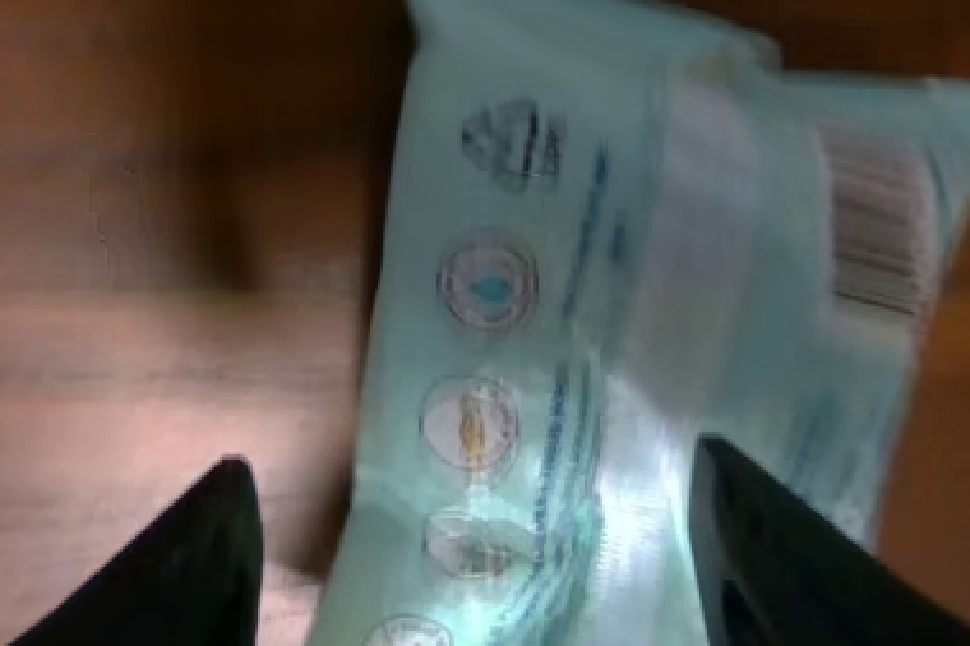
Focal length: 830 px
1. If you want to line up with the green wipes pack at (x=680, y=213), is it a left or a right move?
Right
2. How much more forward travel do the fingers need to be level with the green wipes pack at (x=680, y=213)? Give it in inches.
1.1 inches
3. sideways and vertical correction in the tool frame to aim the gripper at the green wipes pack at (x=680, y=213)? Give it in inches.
Right: 1.2 inches and up: 1.0 inches
